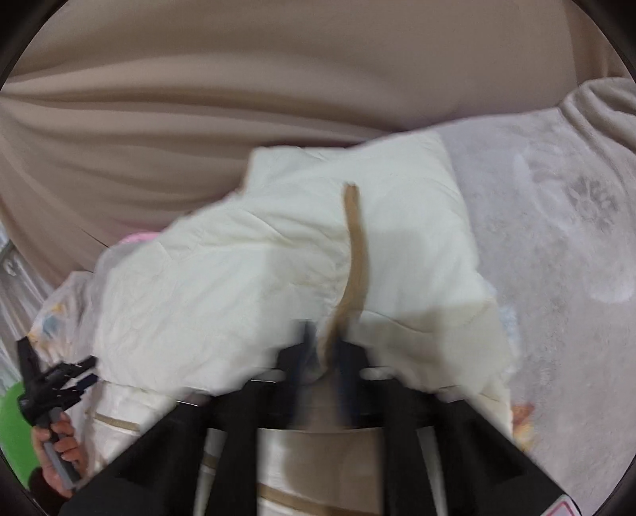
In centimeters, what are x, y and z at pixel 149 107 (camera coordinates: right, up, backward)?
(-20.2, 19.0, -19.4)

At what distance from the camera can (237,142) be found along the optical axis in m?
0.262

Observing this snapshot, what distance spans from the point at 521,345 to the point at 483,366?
30 millimetres

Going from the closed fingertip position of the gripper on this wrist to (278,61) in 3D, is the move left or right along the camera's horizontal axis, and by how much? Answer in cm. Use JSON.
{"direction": "left", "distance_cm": 4.1}

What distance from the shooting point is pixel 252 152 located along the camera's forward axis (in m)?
0.277

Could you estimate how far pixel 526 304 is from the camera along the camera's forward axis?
114mm

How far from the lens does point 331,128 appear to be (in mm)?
257

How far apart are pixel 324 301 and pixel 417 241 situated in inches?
3.07

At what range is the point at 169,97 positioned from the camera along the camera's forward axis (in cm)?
19.0

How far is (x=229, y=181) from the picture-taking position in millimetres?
311

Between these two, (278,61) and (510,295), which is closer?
(510,295)

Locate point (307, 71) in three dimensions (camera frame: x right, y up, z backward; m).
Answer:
(-0.012, 0.199, -0.192)

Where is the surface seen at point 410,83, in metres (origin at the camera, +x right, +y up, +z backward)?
(0.100, 0.200, -0.199)

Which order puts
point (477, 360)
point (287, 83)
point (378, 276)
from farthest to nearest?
point (287, 83), point (378, 276), point (477, 360)

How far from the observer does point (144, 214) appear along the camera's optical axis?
349mm

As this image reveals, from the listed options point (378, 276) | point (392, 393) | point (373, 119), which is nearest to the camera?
point (392, 393)

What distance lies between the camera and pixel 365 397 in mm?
75

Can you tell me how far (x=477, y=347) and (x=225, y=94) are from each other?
31.5 cm

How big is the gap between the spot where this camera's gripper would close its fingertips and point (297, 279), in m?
0.065

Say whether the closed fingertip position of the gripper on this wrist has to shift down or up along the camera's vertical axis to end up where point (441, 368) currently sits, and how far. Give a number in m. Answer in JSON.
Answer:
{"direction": "down", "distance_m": 0.022}

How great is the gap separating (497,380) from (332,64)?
0.295 metres

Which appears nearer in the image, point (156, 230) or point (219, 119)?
point (219, 119)

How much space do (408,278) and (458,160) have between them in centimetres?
14.4

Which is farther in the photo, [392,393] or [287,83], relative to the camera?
[287,83]

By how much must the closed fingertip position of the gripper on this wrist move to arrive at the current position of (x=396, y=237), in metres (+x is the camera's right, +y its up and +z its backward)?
(0.055, 0.058, -0.042)

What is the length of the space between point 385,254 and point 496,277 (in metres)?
0.082

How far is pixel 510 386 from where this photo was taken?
0.096 metres
